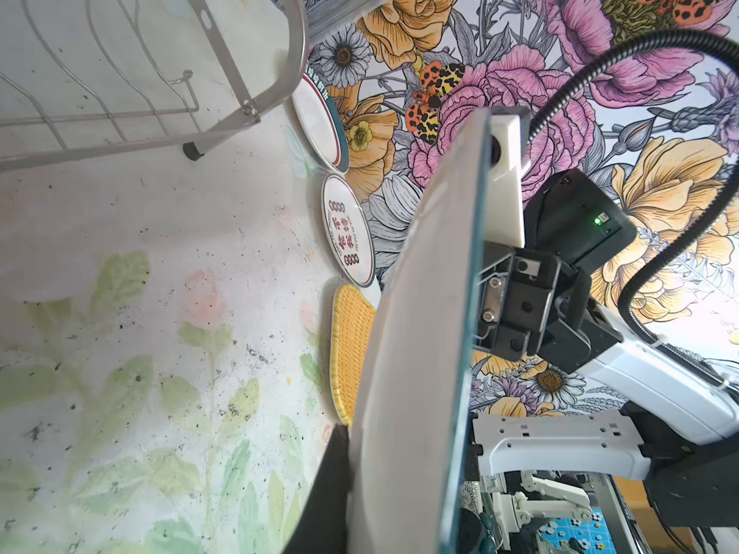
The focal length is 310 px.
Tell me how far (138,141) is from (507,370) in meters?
0.789

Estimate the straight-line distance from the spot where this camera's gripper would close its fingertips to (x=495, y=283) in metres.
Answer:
0.132

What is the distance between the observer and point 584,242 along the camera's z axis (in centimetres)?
24.0

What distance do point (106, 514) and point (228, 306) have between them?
151mm

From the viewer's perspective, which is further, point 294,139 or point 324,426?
point 294,139

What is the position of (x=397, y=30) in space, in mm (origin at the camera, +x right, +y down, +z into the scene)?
(62, -503, 662)

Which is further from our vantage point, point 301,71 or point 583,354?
point 583,354

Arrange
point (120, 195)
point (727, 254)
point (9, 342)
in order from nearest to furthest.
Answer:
point (9, 342) < point (120, 195) < point (727, 254)

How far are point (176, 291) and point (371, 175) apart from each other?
0.578 meters

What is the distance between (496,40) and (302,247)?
56.2cm

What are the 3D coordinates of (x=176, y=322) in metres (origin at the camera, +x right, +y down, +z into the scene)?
(-0.148, 0.032, 0.239)

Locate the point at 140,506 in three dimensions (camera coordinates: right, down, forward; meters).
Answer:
(-0.138, 0.129, 0.191)

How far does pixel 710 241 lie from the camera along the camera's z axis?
0.586 meters

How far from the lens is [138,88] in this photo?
253 mm

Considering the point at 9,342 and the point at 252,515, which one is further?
the point at 252,515

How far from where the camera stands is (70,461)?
16.7 cm

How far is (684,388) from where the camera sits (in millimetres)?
311

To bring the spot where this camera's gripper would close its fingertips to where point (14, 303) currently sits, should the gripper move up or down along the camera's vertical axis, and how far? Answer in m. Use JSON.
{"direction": "up", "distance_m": 0.035}

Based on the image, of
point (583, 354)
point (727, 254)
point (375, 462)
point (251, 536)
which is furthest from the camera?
point (727, 254)

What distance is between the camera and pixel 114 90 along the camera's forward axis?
0.236m

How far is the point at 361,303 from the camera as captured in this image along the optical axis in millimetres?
527

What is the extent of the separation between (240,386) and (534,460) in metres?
0.382

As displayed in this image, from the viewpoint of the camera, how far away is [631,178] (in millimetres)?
600

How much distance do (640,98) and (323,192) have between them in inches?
23.97

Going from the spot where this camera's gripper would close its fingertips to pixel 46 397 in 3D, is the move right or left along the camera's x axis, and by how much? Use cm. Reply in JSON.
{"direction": "left", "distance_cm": 16.9}

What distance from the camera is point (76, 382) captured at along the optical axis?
17.6 centimetres

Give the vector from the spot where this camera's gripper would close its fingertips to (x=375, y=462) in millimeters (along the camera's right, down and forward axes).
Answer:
(1, -13, -33)
